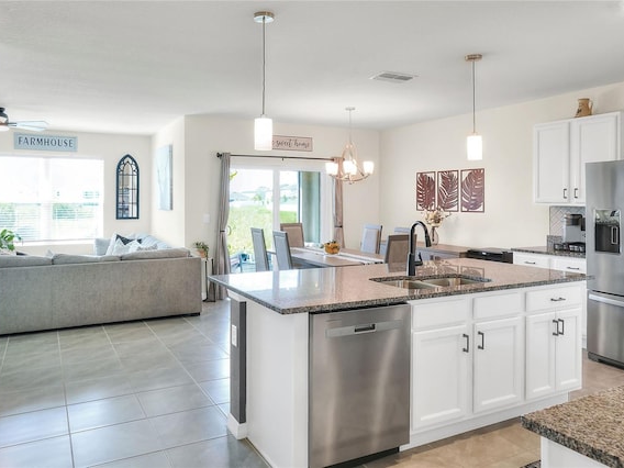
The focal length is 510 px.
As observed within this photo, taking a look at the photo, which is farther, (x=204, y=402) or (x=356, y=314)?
(x=204, y=402)

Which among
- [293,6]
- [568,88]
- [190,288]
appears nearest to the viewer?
[293,6]

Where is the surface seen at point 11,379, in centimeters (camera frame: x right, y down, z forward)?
(-235, 114, 402)

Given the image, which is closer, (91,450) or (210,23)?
(91,450)

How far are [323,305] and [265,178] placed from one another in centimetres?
562

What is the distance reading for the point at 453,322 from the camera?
113 inches

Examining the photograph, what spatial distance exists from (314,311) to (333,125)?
19.2 ft

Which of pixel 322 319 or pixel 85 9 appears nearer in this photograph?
pixel 322 319

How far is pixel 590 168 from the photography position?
4.43m

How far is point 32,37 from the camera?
383cm

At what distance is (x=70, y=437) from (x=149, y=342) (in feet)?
6.79

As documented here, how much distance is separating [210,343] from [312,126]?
160 inches

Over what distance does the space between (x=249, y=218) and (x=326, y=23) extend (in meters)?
4.71

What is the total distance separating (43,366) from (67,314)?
1292 mm

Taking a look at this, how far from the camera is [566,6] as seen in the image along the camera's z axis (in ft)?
10.2

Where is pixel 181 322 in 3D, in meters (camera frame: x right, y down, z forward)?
(-1.51, 1.03, 5.94)

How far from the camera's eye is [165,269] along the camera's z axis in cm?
605

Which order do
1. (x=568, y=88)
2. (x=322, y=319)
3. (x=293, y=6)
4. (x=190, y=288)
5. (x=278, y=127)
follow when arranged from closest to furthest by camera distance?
(x=322, y=319), (x=293, y=6), (x=568, y=88), (x=190, y=288), (x=278, y=127)

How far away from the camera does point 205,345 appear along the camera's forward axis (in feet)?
16.3

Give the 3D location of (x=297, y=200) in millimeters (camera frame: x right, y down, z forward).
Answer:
(-238, -540, 8188)

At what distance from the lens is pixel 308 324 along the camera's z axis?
2.46 metres

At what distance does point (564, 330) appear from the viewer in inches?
129

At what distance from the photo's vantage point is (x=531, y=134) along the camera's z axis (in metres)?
5.83
